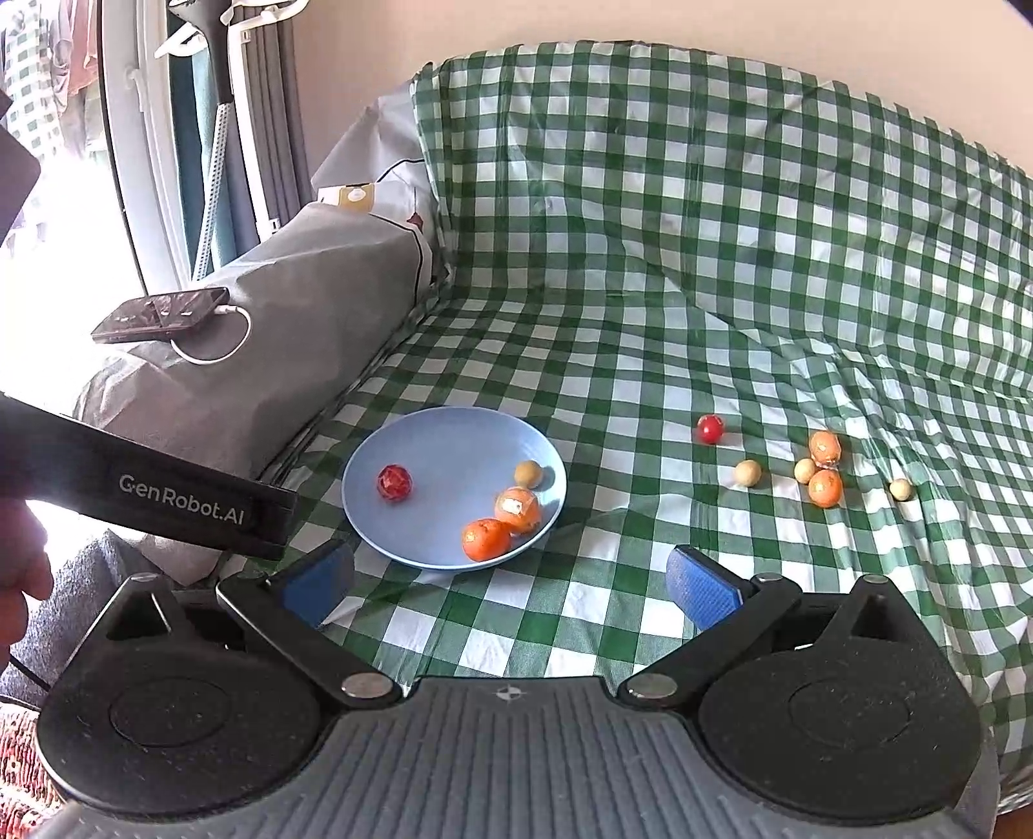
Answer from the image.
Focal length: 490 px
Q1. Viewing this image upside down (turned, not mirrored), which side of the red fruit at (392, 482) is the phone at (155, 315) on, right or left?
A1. right

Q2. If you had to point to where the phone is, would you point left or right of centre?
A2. left

